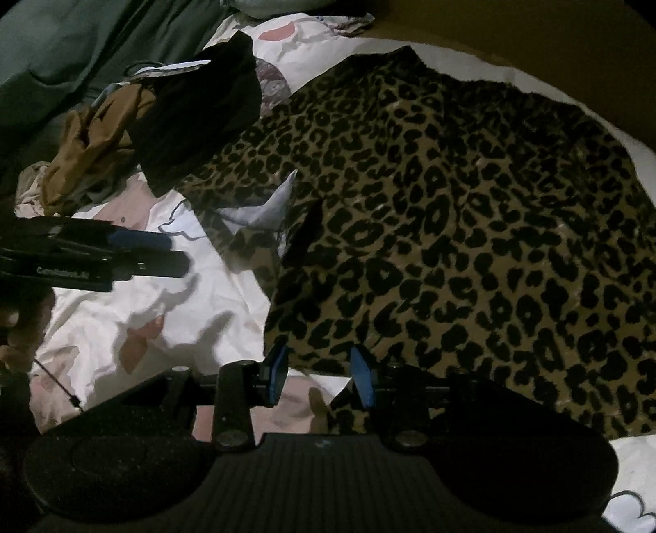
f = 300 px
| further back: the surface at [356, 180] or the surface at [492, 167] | the surface at [356, 180] |
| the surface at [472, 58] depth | 35 cm |
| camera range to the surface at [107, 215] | 44 cm |
